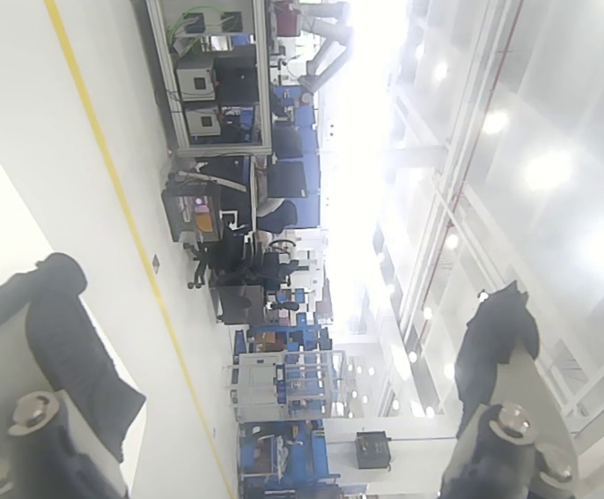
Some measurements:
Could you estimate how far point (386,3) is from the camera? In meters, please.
6.739 meters
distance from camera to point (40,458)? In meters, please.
0.062 meters
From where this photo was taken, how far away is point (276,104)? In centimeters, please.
363.3 centimeters
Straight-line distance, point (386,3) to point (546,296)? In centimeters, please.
515.0 centimeters
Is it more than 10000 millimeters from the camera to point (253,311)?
No
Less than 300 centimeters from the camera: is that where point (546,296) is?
No
